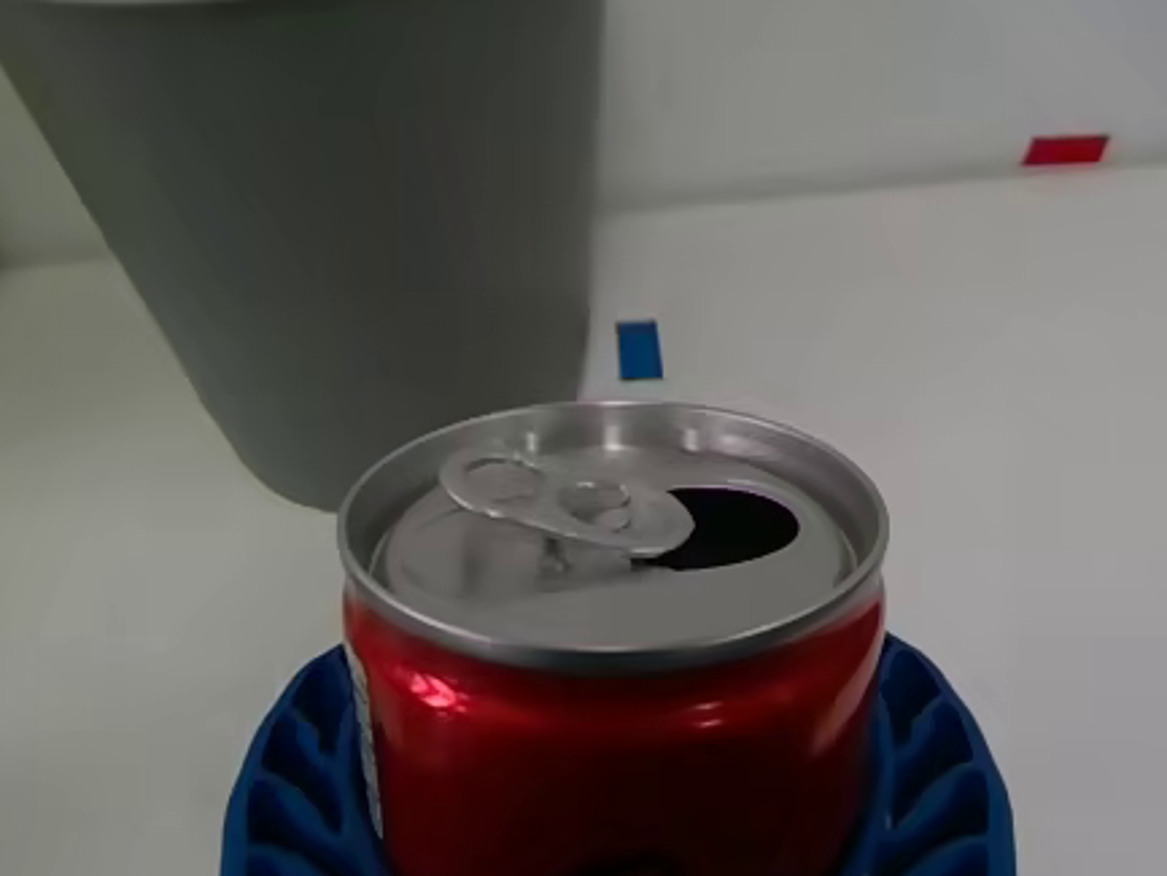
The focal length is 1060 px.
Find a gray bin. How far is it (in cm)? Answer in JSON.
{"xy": [338, 84], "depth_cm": 26.9}
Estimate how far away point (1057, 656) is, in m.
0.34
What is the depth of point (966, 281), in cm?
47.9
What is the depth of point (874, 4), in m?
0.48
